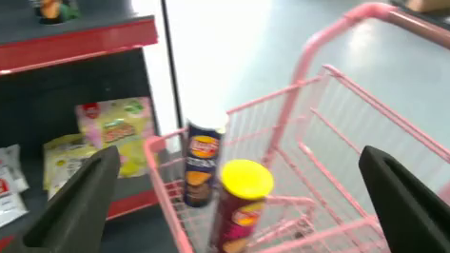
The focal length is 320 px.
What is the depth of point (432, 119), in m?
1.885
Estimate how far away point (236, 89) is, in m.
2.159
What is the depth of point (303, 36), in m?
2.621
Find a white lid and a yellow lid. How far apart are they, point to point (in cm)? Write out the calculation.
White lid: pixel (207, 120), depth ≈ 51.4 cm
Yellow lid: pixel (246, 177), depth ≈ 41.3 cm
Offset across the image ≈ 10.5 cm
Depth offset = 51.4 - 41.3 = 10.1 cm
Distance = sqrt(offset across the image^2 + depth offset^2) = sqrt(10.5^2 + 10.1^2) = 14.6 cm
